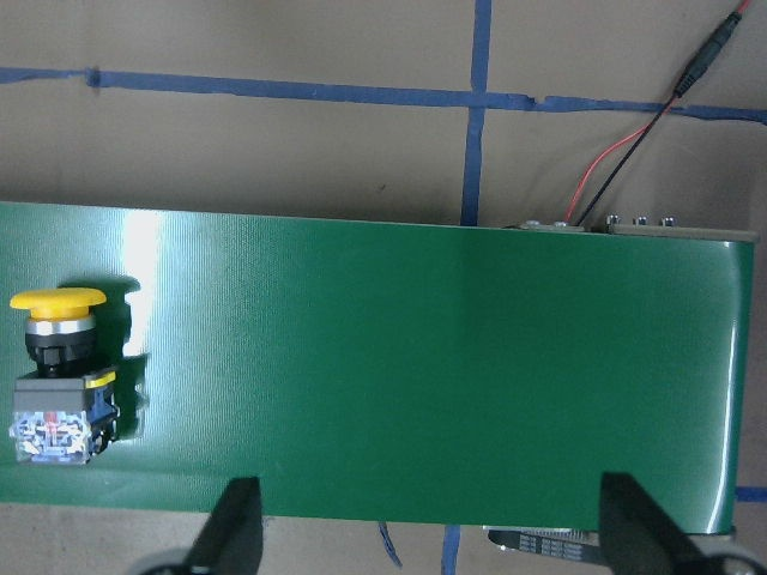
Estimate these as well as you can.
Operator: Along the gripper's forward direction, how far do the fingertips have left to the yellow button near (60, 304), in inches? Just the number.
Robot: 4.1
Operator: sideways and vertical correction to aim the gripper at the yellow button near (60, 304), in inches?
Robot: left 6.5 / up 1.5
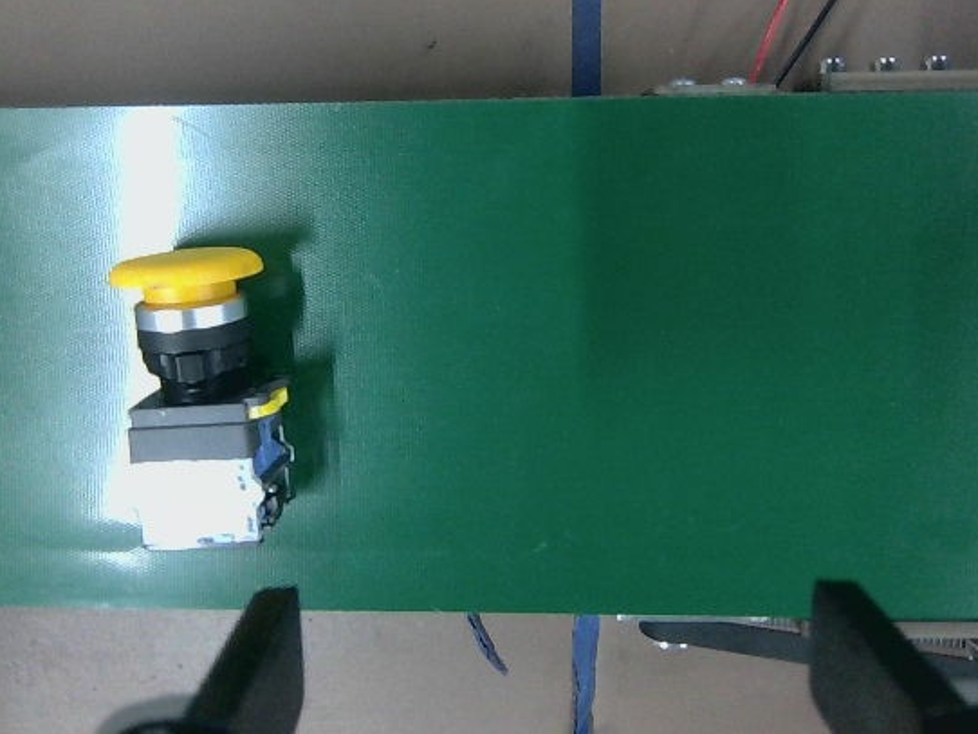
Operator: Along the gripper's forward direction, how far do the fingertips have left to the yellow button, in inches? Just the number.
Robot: 2.5
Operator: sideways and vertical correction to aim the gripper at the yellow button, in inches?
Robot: left 3.5 / up 2.3
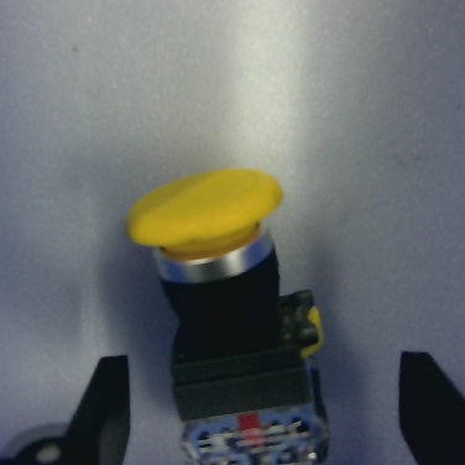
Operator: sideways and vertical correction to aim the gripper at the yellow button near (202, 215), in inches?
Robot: left 0.6 / up 2.0
